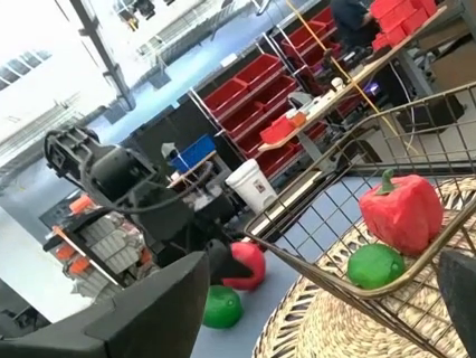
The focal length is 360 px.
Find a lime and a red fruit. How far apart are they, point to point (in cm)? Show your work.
Lime: pixel (375, 266), depth ≈ 33.7 cm
Red fruit: pixel (400, 213), depth ≈ 35.5 cm
Gap in the image plane ≈ 5.7 cm
Depth gap = 35.5 − 33.7 = 1.8 cm
Straight-line distance = √(gap in the image plane² + depth gap²) = √(5.7² + 1.8²) = 6.0 cm
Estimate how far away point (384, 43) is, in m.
2.747
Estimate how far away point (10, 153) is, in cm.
402.8
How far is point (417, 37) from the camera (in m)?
2.784
